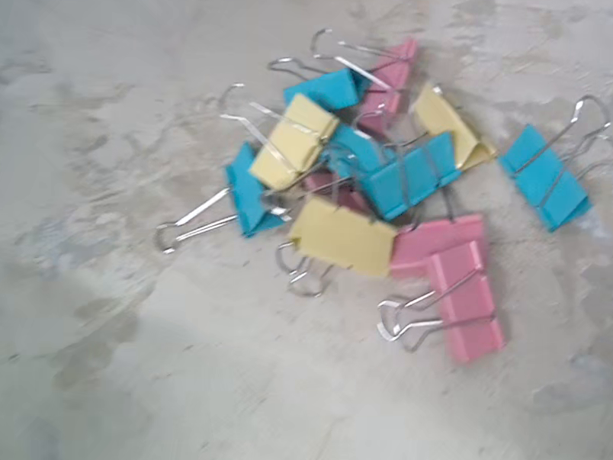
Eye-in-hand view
Q1. Depth of the point at x=147, y=153 from the viewer? (Unit: cm) Roughly is fine. Format: JSON
A1. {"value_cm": 38}

Q2. How far away from the viewer does the point at x=279, y=217 sit? (Unit: cm) Roughly is fine. Format: JSON
A2. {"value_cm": 32}

Q3. What's the distance from my viewpoint to the point at x=199, y=42? (Unit: cm) Roughly is fine. Format: JSON
A3. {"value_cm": 41}

Q4. Quick one: depth of the point at x=255, y=356? (Unit: cm) Roughly is fine. Format: JSON
A4. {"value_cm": 29}

